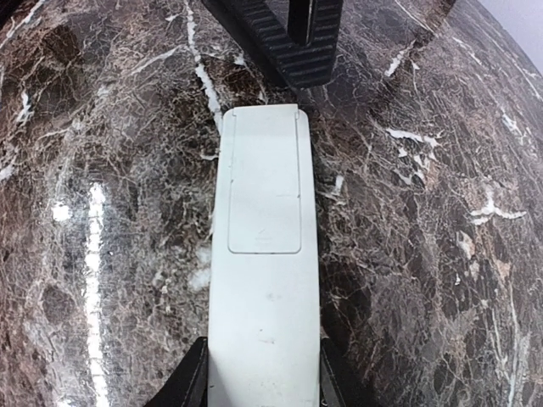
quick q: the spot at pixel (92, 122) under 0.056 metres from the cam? No.
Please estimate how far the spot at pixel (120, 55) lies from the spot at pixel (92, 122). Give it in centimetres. ~5.6 centimetres.
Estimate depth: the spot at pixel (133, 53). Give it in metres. ~0.153 metres.
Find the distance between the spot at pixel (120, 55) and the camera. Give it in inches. ~6.0 inches.
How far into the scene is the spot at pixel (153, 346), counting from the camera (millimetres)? ~95 millimetres.
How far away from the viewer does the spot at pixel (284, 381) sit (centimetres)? ~7.7 centimetres.
